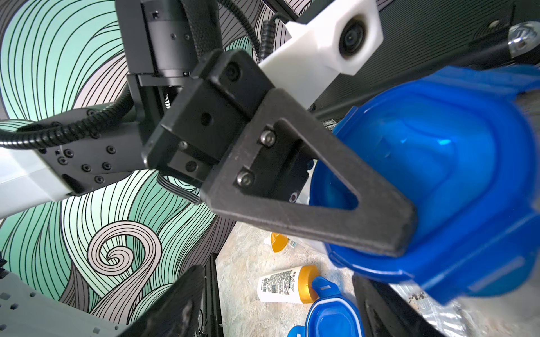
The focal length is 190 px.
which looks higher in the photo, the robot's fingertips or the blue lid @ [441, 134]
the blue lid @ [441, 134]

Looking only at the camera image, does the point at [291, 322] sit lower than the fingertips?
yes

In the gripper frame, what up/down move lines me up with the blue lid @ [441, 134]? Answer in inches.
2.6 inches up

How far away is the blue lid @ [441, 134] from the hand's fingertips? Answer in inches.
~3.6 inches

